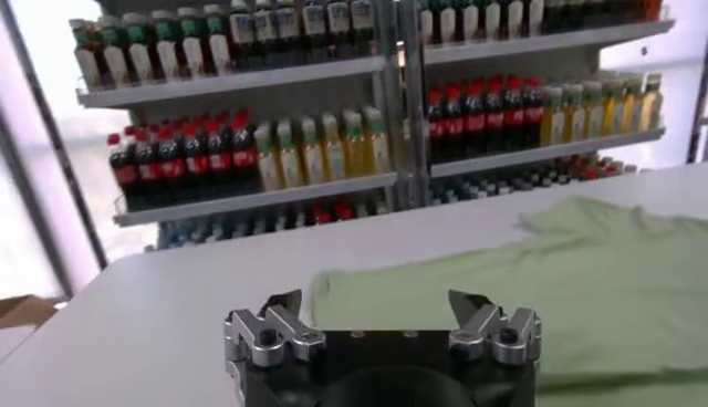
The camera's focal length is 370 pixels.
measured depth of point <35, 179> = 1.67 m
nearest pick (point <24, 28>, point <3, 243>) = Point <24, 28>
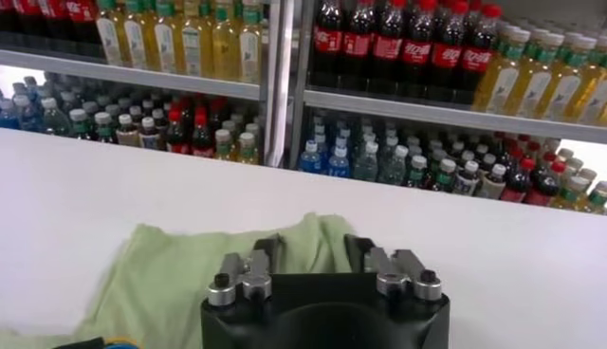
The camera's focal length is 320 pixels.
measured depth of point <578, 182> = 0.64 m
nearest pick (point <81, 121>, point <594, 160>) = Point <81, 121>
